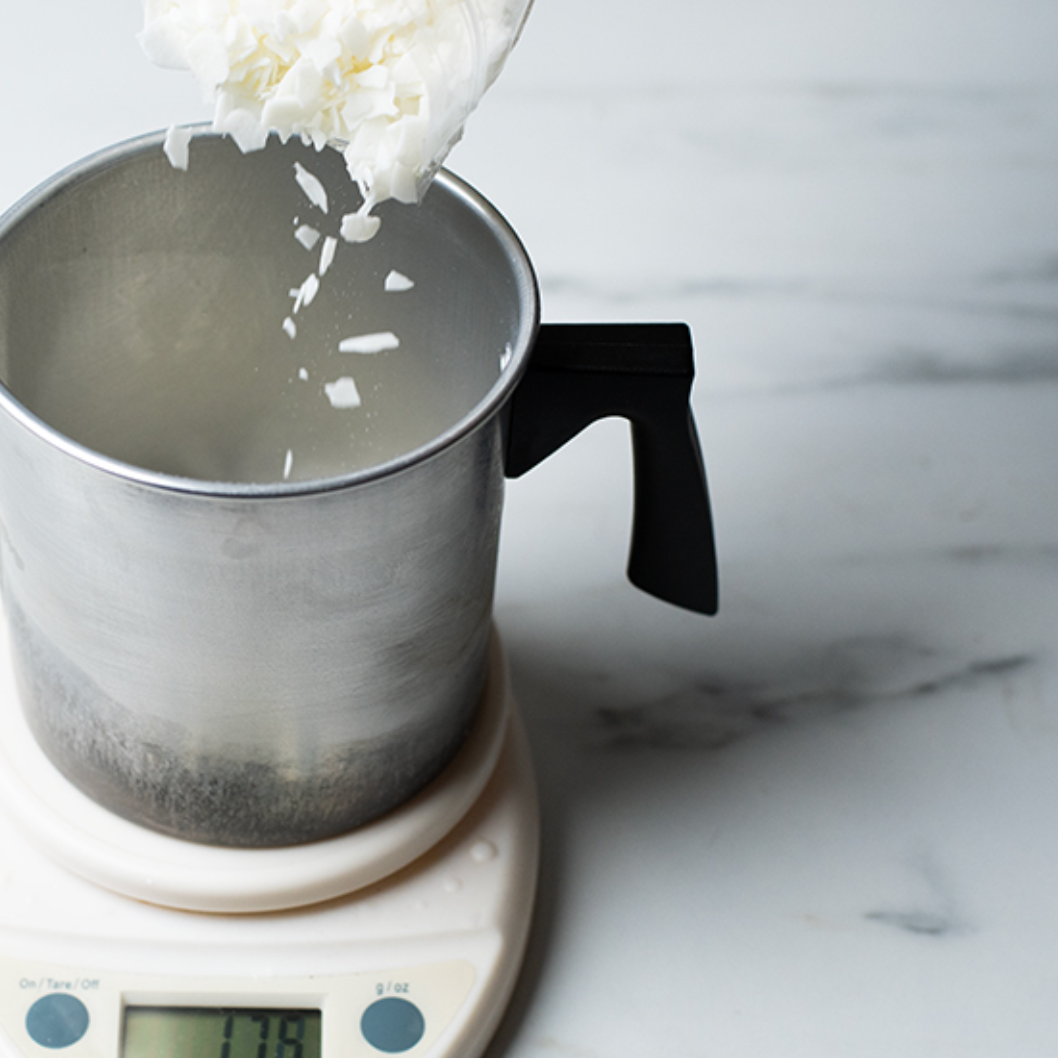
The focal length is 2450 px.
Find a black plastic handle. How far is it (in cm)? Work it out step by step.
Position in the image: (658, 439)
Edges: (570, 324), (716, 608)
Size in the image = √((716 - 570)² + (608 - 324)²) = 319 px
Real size ≈ 7.0 cm
Depth = focal length × real size / size in the image = 2450 × 7.0 / 319 = 53.8 cm
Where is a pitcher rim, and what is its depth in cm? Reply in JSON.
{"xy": [235, 487], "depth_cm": 48.3}
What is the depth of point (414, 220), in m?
0.576
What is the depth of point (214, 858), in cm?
55.6
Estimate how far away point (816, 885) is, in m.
0.585
